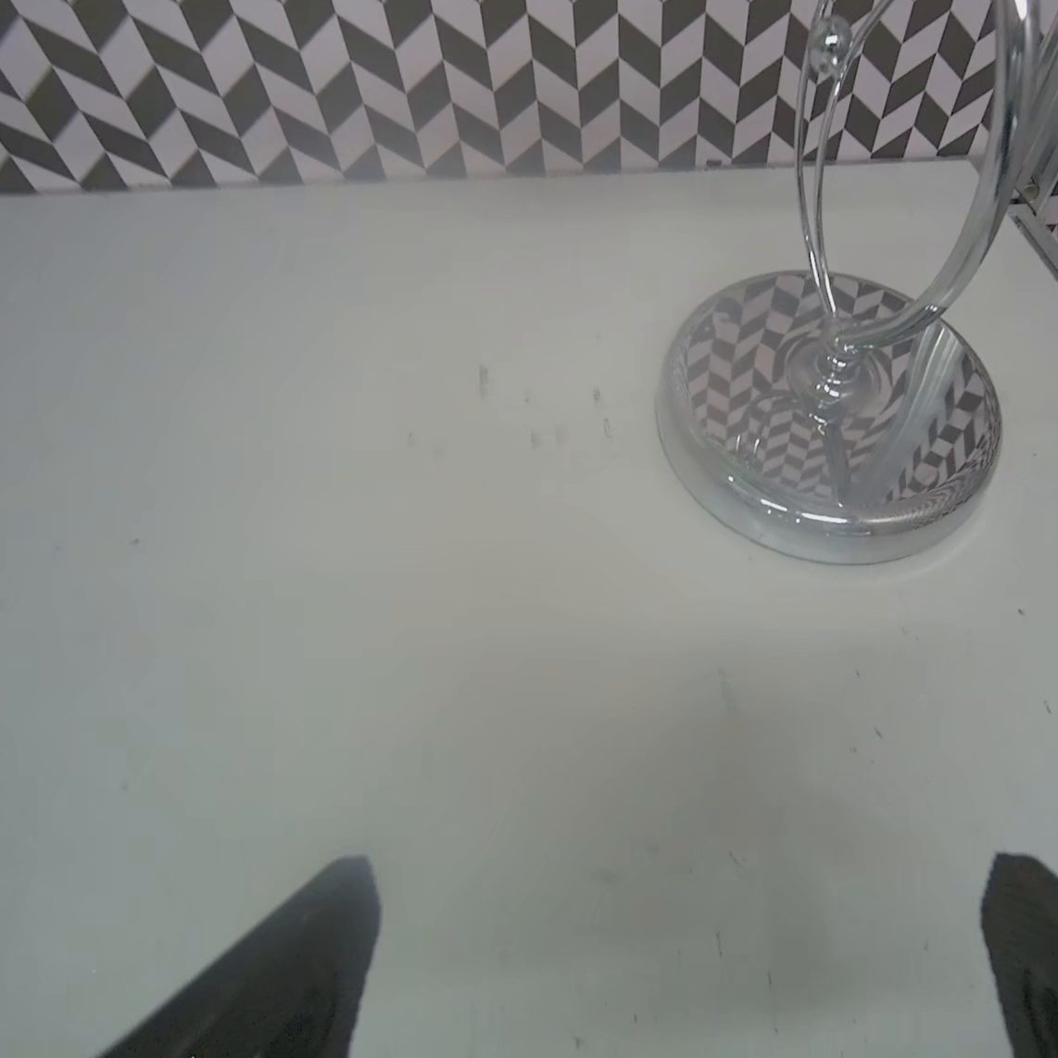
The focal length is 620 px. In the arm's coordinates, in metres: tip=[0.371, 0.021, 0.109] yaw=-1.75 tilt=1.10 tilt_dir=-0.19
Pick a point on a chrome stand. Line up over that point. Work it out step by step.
Chrome stand: at (825, 399)
Where the gripper would land: (622, 932)
Error right in the image ≈ 0.091 m
Error up in the image ≈ 0.189 m
Image right, in the arm's axes = (cos(yaw), sin(yaw)) = (cos(-1.75), sin(-1.75)) = (-0.178, -0.984)
Image up, in the arm's axes = (-sin(yaw), cos(yaw)) = (0.984, -0.178)
Move = error right × image right + error up × image up = 0.091 × (-0.178, -0.984) + 0.189 × (0.984, -0.178) = (0.170, -0.123) m
Target = tip + move = (0.371, 0.021) + (0.170, -0.123) = (0.541, -0.102) m
Distance to move = √(0.170² + (-0.123)²) = 0.210 m
Lined up already (within 0.02 m)? 0.210 ≥ 0.02, so no
